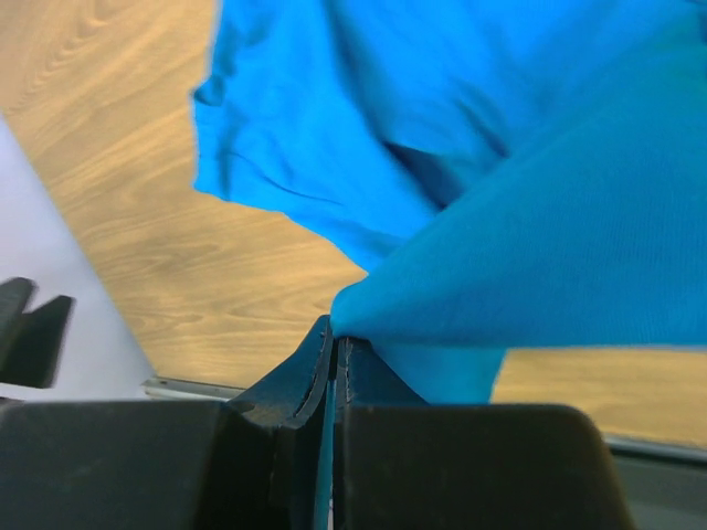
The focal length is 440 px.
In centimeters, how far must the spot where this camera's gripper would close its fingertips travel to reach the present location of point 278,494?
9.6

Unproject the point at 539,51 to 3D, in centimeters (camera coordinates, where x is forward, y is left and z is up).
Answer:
(20.8, -8.9, 10.5)

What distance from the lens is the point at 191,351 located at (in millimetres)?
540

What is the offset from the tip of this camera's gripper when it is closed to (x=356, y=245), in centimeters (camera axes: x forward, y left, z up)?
(15.1, -0.6, 3.5)

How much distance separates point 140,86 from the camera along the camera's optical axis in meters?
0.365

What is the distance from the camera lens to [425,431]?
0.032m

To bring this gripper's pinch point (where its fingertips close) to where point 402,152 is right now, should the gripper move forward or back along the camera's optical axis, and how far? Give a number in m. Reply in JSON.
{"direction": "forward", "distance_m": 0.098}

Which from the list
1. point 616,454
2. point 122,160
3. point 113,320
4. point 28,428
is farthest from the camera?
point 113,320

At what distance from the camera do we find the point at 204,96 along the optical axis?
0.312m

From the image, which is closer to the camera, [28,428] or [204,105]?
[28,428]

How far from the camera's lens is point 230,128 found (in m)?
0.313

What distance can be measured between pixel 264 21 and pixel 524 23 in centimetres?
15.0

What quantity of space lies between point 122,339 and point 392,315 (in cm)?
64.3

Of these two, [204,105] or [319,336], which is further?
[204,105]

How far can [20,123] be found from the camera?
0.493 m

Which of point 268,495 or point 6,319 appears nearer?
point 268,495

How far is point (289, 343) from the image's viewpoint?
42.7cm

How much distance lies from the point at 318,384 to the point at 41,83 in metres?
0.512

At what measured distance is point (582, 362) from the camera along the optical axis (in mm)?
277

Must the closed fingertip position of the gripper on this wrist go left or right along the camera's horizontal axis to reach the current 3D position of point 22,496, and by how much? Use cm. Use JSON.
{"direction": "left", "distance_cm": 1.8}

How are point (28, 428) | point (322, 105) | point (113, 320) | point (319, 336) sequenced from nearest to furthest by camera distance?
point (28, 428) → point (319, 336) → point (322, 105) → point (113, 320)

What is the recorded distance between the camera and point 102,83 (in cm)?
38.8

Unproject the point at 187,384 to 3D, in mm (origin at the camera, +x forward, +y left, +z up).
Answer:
(594, 230, -159)

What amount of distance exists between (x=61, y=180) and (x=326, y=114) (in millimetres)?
404

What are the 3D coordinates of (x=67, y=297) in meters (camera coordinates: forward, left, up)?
(0.369, 0.246, -0.025)
